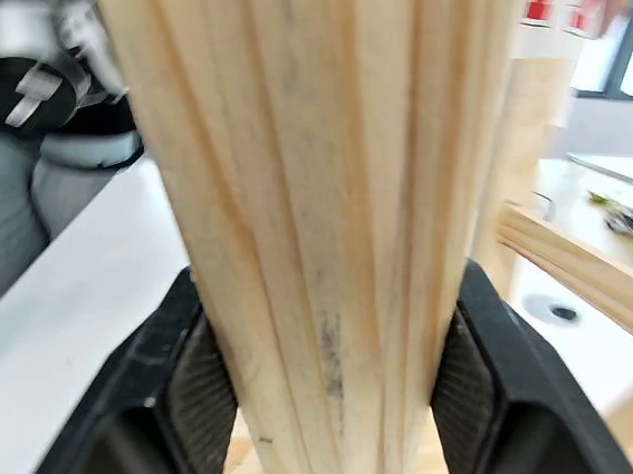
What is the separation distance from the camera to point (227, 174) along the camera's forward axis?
52mm

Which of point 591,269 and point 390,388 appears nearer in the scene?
point 390,388

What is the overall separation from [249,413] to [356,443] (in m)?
0.026

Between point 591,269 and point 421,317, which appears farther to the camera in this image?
point 591,269

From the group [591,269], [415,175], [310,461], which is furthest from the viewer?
[591,269]

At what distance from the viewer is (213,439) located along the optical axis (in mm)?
67

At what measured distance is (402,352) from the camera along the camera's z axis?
0.065 m

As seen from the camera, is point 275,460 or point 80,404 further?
point 275,460

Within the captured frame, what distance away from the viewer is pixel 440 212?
5.4 centimetres

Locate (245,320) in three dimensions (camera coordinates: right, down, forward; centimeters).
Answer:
(-1.3, 1.5, 6.2)

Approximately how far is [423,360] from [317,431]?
2.9 cm

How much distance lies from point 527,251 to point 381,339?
0.451 feet

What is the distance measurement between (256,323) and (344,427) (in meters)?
0.034

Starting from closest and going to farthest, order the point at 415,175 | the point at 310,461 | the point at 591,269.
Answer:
1. the point at 415,175
2. the point at 310,461
3. the point at 591,269

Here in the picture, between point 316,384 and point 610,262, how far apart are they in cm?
13.2

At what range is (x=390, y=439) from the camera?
0.079m

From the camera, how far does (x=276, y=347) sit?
0.064 meters

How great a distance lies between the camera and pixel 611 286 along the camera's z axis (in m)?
0.128

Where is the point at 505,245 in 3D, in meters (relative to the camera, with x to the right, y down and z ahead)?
(0.102, 0.005, 0.180)

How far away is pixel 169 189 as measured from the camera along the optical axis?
0.055 metres

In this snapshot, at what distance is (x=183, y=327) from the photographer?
0.200 feet

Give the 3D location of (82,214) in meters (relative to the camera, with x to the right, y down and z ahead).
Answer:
(-0.352, -0.034, 0.524)

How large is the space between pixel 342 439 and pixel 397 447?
1.5 cm
